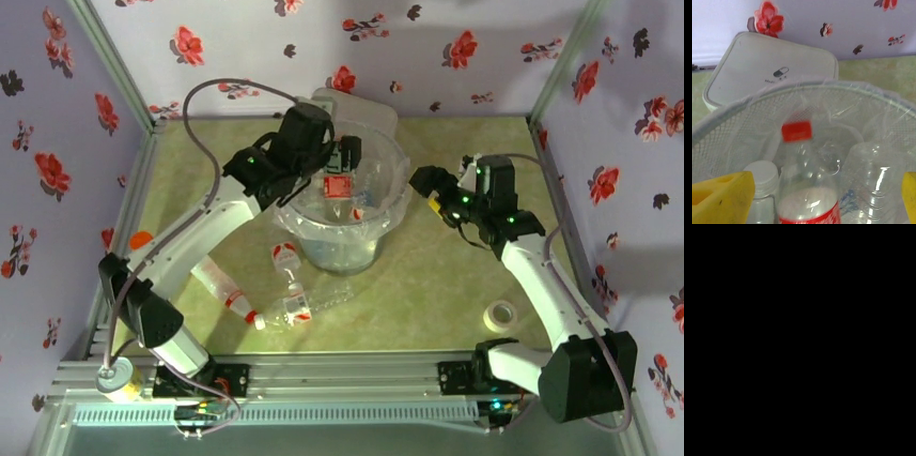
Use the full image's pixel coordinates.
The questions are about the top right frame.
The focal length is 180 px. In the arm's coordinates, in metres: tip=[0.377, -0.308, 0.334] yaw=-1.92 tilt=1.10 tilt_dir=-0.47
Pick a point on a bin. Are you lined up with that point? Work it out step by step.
Bin: pixel (727, 140)
Spot straight below the gripper: (794, 210)
Error right in the picture ~ -0.069 m
Error up in the picture ~ 0.031 m
Picture right, in the arm's axes = (cos(yaw), sin(yaw)) = (cos(-1.92), sin(-1.92)) = (-0.342, -0.940)
Picture up, in the arm's axes = (-sin(yaw), cos(yaw)) = (0.940, -0.342)
Move = error right * picture right + error up * picture up = -0.069 * (-0.342, -0.940) + 0.031 * (0.940, -0.342) = (0.053, 0.054) m
Goal = tip + move = (0.377, -0.308) + (0.053, 0.054) = (0.430, -0.254) m
Length of the move = sqrt(0.053**2 + 0.054**2) = 0.076 m
Lined up (within 0.02 m)? 0.076 >= 0.02, so no
